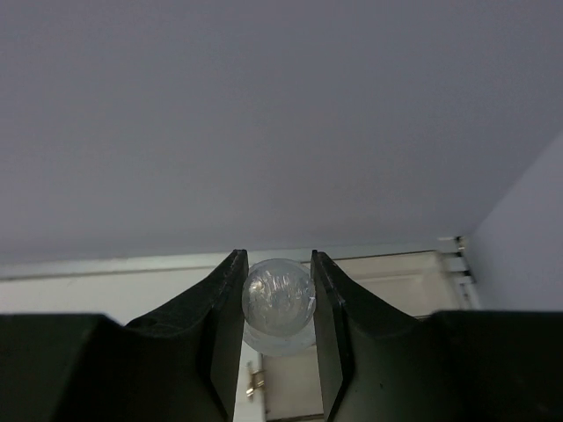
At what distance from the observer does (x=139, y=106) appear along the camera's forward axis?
0.287m

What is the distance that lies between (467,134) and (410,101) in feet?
0.277

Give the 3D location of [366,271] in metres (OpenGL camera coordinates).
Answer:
(0.118, -0.083, -0.464)

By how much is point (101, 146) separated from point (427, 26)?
292mm

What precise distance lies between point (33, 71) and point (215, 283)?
25.3cm

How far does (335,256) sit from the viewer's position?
19.29 inches

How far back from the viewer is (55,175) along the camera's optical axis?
347 mm

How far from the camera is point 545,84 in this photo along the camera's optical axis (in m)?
0.299

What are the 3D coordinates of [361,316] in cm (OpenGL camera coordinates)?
(1.8, -2.4, -7.7)

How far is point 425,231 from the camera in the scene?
1.618 feet

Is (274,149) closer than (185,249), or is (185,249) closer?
(274,149)

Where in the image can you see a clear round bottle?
(278,298)

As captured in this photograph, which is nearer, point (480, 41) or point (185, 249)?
point (480, 41)

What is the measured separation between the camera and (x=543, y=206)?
38.0 centimetres

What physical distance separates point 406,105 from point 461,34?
0.067 m

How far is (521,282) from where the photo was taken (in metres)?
0.416

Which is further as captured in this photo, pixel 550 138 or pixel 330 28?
pixel 550 138

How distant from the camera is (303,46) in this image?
254mm
